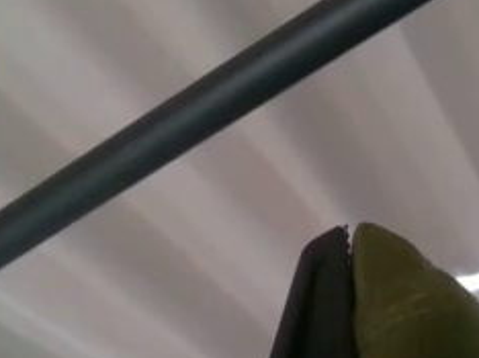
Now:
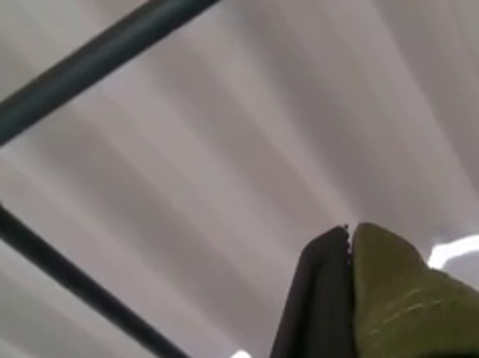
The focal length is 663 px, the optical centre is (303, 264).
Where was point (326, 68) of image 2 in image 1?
[342, 96]
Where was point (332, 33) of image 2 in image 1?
[350, 59]
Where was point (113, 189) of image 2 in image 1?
[105, 230]
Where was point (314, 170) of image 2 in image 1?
[327, 204]
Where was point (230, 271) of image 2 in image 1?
[235, 309]
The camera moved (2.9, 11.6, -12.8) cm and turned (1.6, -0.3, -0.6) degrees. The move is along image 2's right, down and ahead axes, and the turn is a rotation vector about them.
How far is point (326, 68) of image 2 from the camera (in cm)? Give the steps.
Same point in image 1: (342, 96)
Lens distortion: small
With the camera's turn undone = (342, 96) rotated by (-1.6, 0.3, 0.6) degrees = (347, 116)
Parallax in y = 116 - 68 = 48 px
Pixels from centre = 116 - 264 = -148 px
Depth = (focal length × move down - pixels from centre × move ahead) / parallax = (663 × 11.6 - (-148) × (-12.8)) / 48 = (7690.8 - 1894.4) / 48 = 5796.4 / 48 = 120.8 cm
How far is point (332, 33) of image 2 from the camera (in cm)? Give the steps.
Same point in image 1: (350, 59)
Lens distortion: small
With the camera's turn undone = (350, 59) rotated by (-1.6, 0.3, 0.6) degrees = (355, 80)
Parallax in y = 80 - 33 = 47 px
Pixels from centre = 80 - 264 = -184 px
Depth = (focal length × move down - pixels from centre × move ahead) / parallax = (663 × 11.6 - (-184) × (-12.8)) / 47 = (7690.8 - 2355.2) / 47 = 5335.6 / 47 = 113.5 cm
